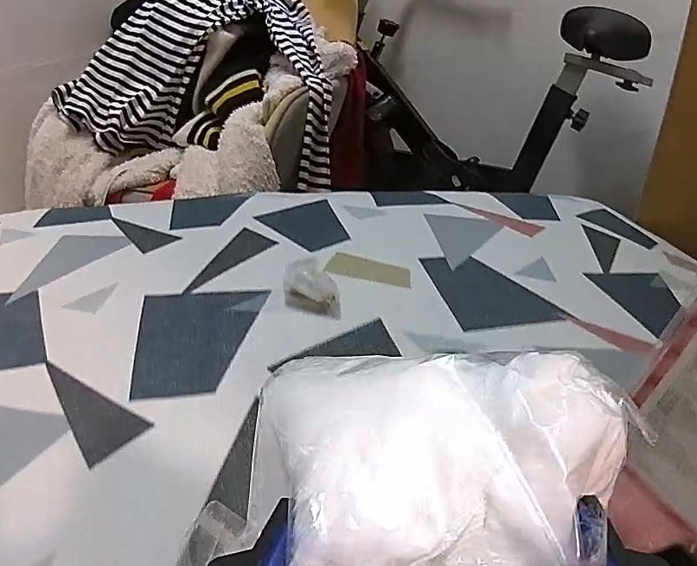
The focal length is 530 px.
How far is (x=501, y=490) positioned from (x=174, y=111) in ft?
3.20

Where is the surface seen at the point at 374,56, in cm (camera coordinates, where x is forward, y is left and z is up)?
(128.5, -4.9, 58.5)

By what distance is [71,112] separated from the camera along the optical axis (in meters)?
0.90

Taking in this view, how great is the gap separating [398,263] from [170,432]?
30.1 centimetres

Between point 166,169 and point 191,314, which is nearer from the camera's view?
point 191,314

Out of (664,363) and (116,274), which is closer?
(664,363)

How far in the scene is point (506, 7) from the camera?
4.255ft

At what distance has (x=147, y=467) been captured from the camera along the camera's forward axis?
29.4cm

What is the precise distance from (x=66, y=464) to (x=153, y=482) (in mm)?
65

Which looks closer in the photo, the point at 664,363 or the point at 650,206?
the point at 664,363

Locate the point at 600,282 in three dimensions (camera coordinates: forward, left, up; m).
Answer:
(0.539, -0.274, 0.007)

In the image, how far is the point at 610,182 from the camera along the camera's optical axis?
1308mm

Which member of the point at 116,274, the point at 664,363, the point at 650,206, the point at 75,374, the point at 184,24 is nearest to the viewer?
the point at 664,363

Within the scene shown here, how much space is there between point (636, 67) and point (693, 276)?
0.85 m

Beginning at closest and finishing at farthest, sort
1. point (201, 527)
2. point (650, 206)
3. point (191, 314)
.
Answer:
point (201, 527) < point (191, 314) < point (650, 206)

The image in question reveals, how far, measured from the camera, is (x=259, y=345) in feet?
1.34

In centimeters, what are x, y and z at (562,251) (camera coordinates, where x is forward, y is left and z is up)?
(60.7, -25.5, 4.4)

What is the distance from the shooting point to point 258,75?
2.974 feet

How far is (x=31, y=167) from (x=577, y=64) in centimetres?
115.6

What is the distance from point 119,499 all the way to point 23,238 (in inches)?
17.63

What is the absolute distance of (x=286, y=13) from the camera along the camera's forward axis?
97.4 centimetres

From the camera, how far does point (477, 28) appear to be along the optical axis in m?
1.36

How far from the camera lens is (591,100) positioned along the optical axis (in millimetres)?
1260
